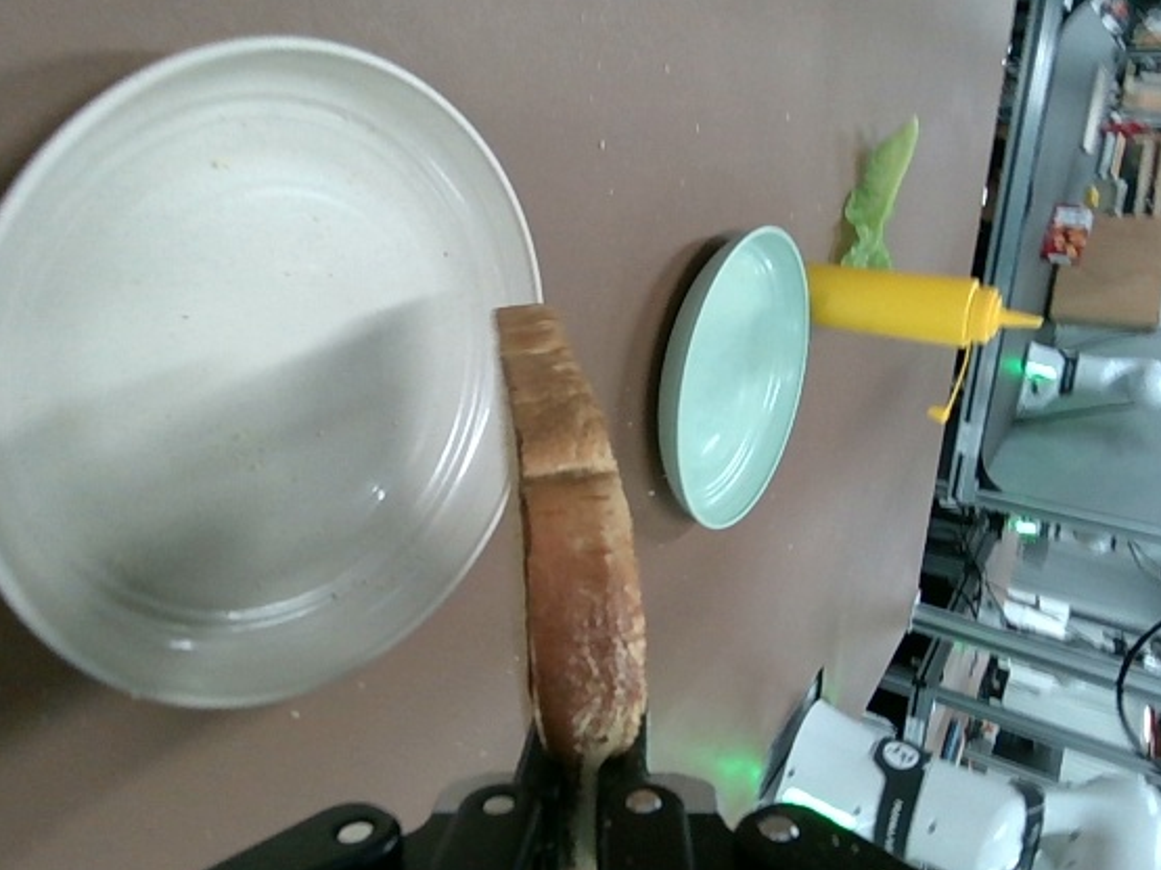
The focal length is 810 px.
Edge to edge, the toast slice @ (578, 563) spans 0.7 in.
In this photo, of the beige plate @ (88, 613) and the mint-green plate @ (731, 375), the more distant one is the mint-green plate.
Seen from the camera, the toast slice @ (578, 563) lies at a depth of 4.9 in.
